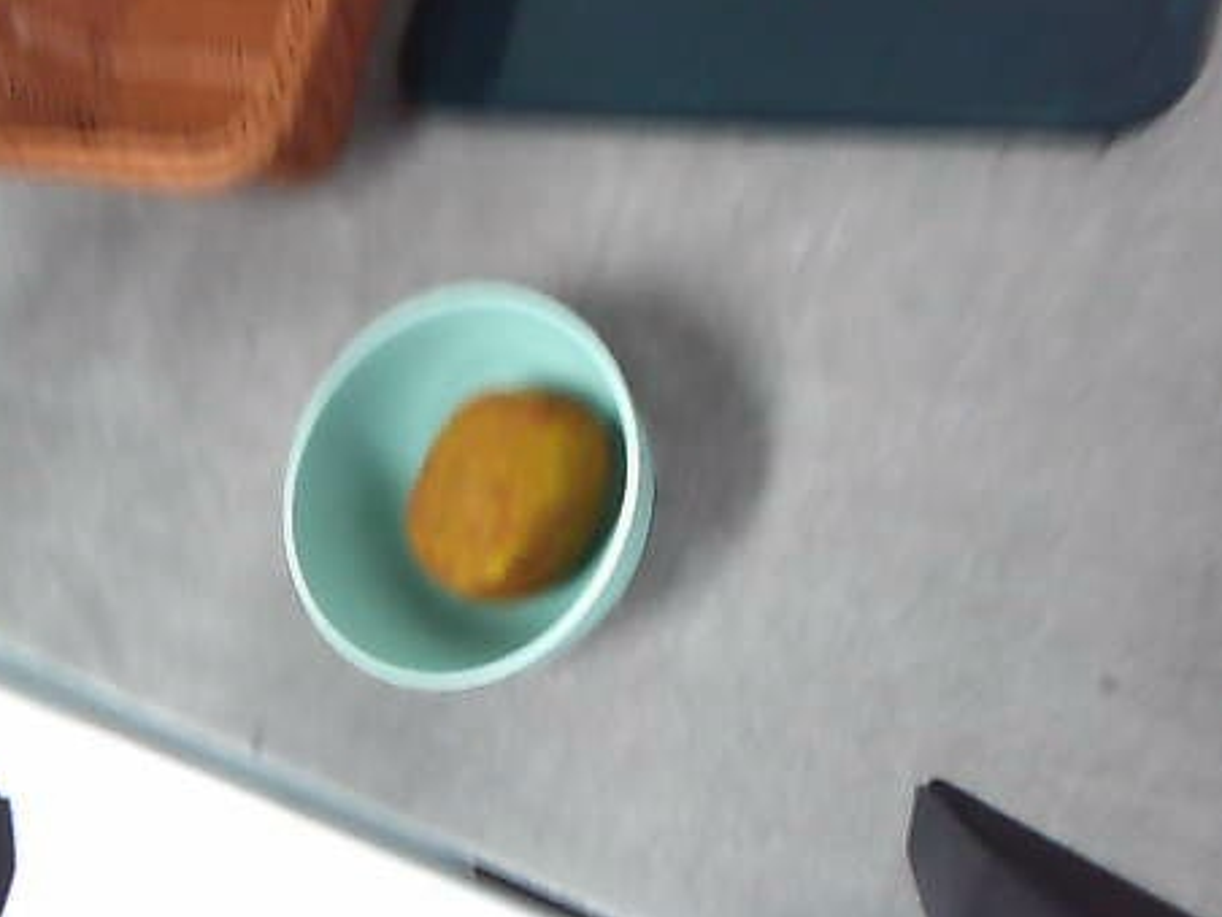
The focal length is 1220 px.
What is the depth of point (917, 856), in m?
0.123
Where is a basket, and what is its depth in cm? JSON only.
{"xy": [158, 33], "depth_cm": 52.7}
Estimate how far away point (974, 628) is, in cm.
32.9
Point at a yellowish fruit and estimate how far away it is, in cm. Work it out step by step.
Location: (512, 493)
Edge pixels: (463, 593), (561, 397)
Size in pixels = √((561 - 463)² + (593 - 397)²) = 219 px
Actual size ≈ 6.6 cm
Depth = focal length × actual size / size in pixels = 1220 × 6.6 / 219 = 36.8 cm
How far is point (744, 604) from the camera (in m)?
0.362
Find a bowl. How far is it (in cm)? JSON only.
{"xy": [347, 577], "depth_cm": 38.4}
